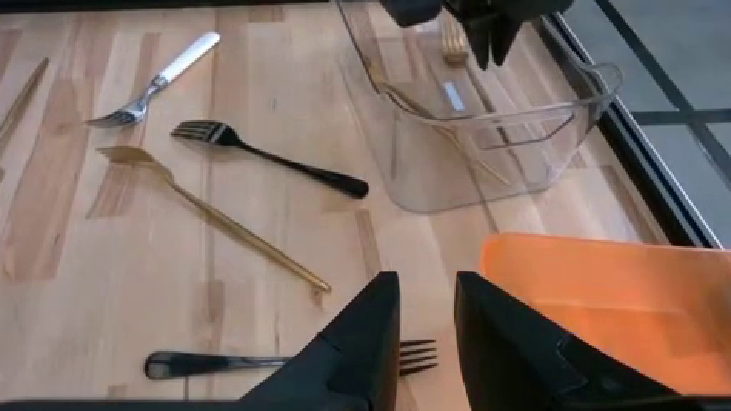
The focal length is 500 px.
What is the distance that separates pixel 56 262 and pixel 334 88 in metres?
0.272

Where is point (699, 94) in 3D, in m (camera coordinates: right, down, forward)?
(1.277, -0.424, 1.820)

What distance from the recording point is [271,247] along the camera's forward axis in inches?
14.33

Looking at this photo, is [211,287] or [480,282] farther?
[211,287]

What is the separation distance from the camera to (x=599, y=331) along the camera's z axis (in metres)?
0.327

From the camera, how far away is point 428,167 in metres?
0.357

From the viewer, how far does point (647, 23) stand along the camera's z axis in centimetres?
212.3

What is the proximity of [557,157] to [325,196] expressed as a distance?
18.5 centimetres

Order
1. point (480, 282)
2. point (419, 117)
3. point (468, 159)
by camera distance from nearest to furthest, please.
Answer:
point (480, 282)
point (419, 117)
point (468, 159)

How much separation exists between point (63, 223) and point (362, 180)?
0.224 meters

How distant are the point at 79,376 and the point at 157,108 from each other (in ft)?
0.804

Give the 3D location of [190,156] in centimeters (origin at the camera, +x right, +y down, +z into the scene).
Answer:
(-14.5, -4.1, 42.2)

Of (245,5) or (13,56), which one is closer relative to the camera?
(13,56)

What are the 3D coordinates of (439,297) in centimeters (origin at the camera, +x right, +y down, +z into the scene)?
(5.2, 6.4, 34.2)

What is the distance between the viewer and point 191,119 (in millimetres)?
451

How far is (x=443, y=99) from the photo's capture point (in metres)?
0.475

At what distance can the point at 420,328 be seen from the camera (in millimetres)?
328

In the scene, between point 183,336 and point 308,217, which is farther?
point 308,217

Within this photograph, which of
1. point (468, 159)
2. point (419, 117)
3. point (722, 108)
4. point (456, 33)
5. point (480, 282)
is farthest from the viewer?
point (722, 108)

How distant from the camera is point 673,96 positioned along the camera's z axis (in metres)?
1.808

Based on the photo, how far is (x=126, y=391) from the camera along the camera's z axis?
299 mm

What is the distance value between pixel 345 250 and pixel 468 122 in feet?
0.418

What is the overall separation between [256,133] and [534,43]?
12.71 inches
